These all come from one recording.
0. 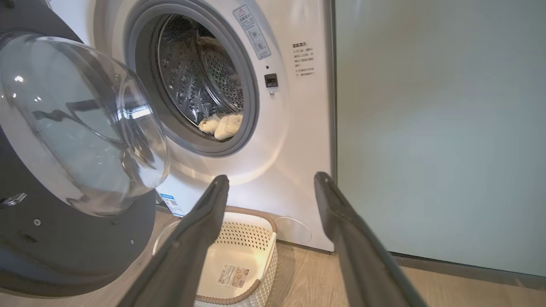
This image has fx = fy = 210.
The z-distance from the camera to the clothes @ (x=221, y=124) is 55.4 centimetres.
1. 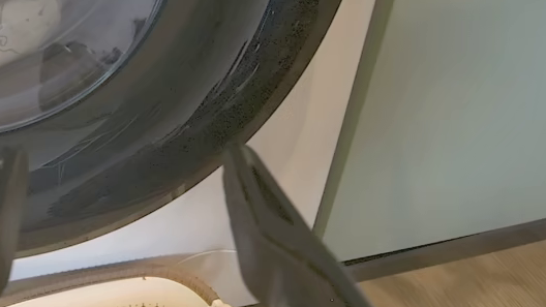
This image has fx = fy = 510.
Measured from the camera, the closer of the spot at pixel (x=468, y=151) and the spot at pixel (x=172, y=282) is the spot at pixel (x=172, y=282).
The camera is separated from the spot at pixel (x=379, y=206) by 57.3 centimetres.
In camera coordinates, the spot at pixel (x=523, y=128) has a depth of 57.3 centimetres.
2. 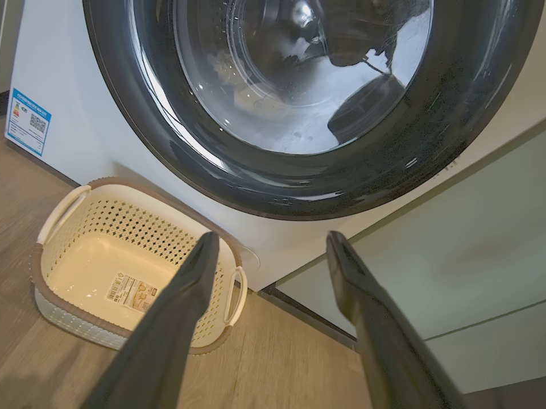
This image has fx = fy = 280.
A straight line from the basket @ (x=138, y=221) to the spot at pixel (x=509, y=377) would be 113.9 centimetres long.
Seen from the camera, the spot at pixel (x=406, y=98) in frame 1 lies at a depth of 47.3 centimetres.
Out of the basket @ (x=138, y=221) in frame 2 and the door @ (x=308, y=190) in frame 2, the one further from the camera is the basket.
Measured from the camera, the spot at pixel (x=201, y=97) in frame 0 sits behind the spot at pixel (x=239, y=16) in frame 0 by 34.6 centimetres.
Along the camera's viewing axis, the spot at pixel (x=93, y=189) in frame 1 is 35.2 centimetres out.
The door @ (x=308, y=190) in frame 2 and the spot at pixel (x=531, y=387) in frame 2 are 108.2 centimetres apart.
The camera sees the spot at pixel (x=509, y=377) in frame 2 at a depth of 81.9 centimetres.
